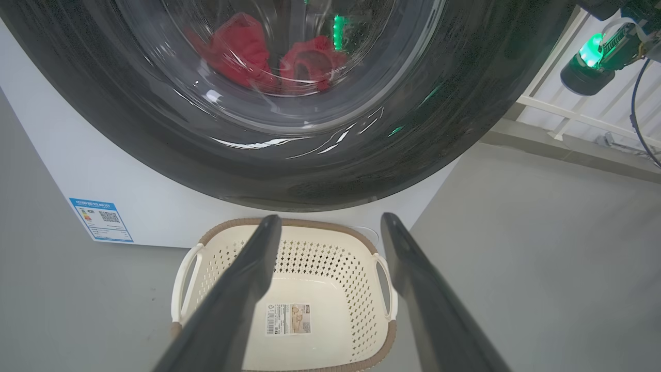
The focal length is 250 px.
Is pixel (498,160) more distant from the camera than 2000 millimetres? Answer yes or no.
No
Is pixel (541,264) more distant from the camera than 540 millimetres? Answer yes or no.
Yes
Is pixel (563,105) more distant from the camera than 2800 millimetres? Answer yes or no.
No
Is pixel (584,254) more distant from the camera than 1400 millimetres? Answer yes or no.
No
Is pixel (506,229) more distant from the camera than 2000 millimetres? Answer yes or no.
No
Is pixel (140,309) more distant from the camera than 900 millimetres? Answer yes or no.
No
